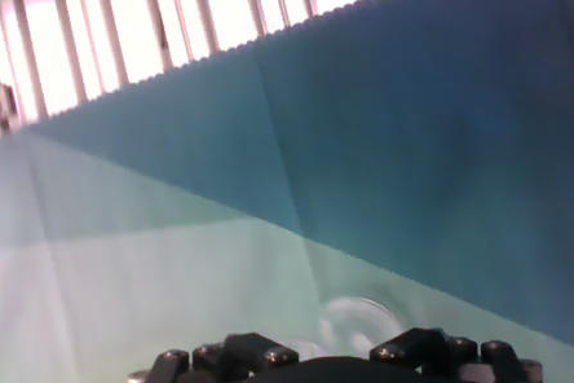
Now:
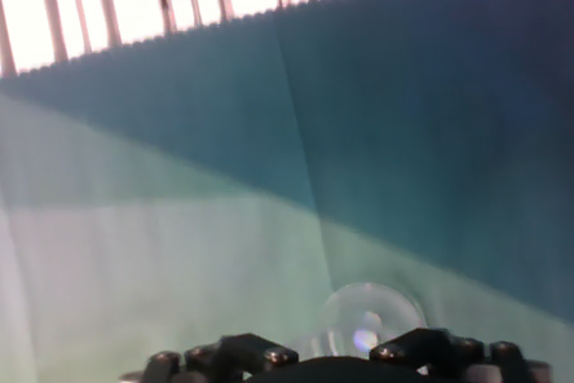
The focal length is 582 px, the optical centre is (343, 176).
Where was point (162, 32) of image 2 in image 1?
[161, 70]
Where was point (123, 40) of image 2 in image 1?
[130, 80]
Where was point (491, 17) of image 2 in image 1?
[455, 32]
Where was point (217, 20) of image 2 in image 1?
[207, 55]
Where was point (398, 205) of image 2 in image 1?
[376, 220]
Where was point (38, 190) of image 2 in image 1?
[70, 218]
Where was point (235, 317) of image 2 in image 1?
[236, 328]
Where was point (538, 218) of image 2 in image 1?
[513, 228]
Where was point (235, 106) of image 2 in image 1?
[226, 135]
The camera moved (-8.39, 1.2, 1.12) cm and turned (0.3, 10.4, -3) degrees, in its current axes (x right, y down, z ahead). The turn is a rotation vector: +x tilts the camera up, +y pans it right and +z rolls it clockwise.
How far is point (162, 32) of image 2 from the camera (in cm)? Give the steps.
Same point in image 1: (161, 70)
Lens distortion: small
With the camera's turn undone = (161, 70) rotated by (-0.3, -10.4, 3) degrees = (43, 52)
Disparity in x = 43 − 162 = -119 px
Pixels from centre = 43 − 343 = -300 px
Depth = (focal length × move right − pixels from centre × move ahead) / disparity = (582 × (-8.39) − (-300) × 1.12) / (-119) = (-4882.98 − (-336)) / (-119) = -4546.98 / (-119) = 38.2 cm
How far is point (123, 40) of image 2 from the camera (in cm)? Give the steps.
Same point in image 1: (130, 80)
Lens distortion: small
With the camera's turn undone = (130, 80) rotated by (-0.3, -10.4, 3) degrees = (6, 60)
Disparity in x = 6 − 123 = -117 px
Pixels from centre = 6 − 343 = -337 px
Depth = (focal length × move right − pixels from centre × move ahead) / disparity = (582 × (-8.39) − (-337) × 1.12) / (-117) = (-4882.98 − (-377.44)) / (-117) = -4505.54 / (-117) = 38.5 cm
